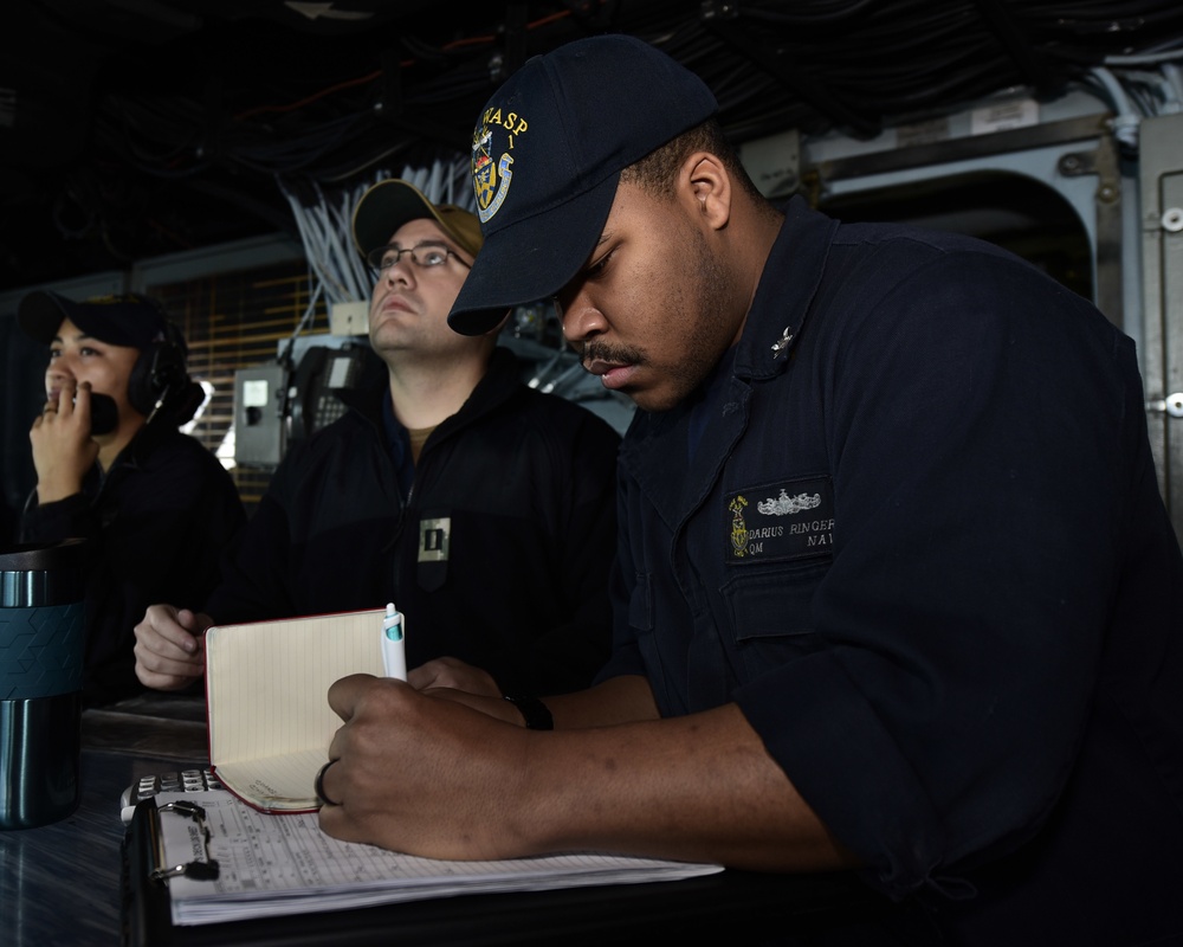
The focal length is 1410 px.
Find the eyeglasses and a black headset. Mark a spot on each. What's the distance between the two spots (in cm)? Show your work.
Eyeglasses: pixel (417, 257), depth ≈ 213.1 cm
Black headset: pixel (165, 377), depth ≈ 241.5 cm
Offset across the image ≈ 49.5 cm
Depth offset = 241.5 - 213.1 = 28.4 cm
Distance = √(offset across the image² + depth offset²) = √(49.5² + 28.4²) = 57.1 cm
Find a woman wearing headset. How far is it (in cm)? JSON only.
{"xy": [124, 472], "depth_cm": 238.6}
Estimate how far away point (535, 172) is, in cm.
124.4
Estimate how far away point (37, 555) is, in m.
1.32
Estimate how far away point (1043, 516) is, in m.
1.03
